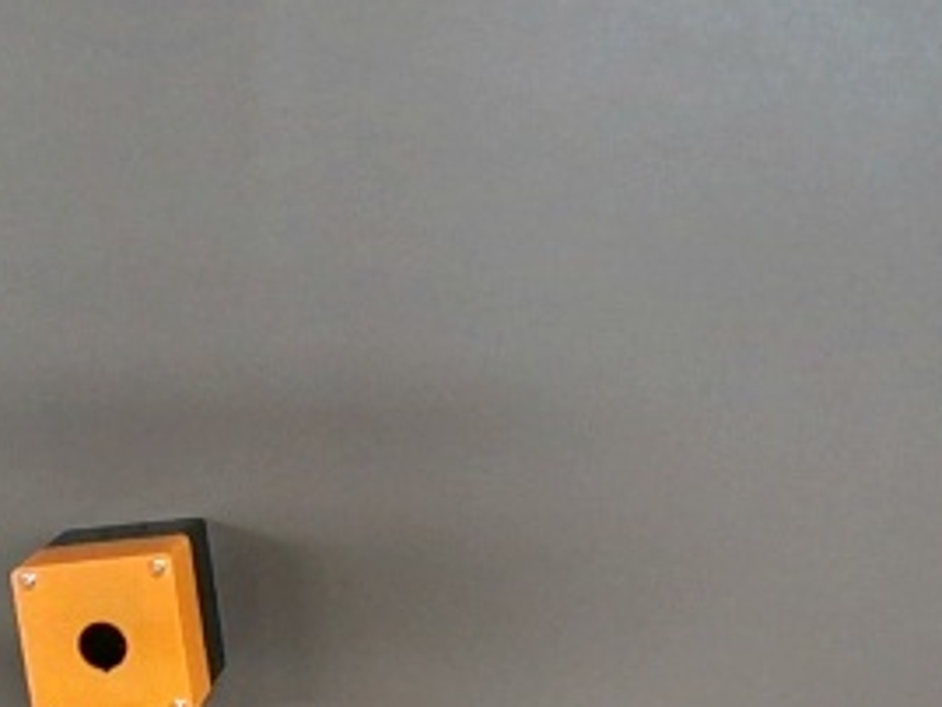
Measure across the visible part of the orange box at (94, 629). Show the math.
Actual span ≈ 8.3 cm
Edges: (23, 637), (215, 618)
Span in the image = √((215 - 23)² + (637 - 618)²) = 193 px
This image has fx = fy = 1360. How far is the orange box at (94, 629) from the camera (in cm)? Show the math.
Distance = focal length × actual span / span in the image = 1360 × 8.3 / 193 = 58.5 cm
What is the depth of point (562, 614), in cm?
65.6
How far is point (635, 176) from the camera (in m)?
0.631
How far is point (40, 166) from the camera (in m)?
0.633
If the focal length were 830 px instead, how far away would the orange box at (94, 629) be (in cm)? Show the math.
Distance = focal length × actual span / span in the image = 830 × 8.3 / 193 = 35.7 cm
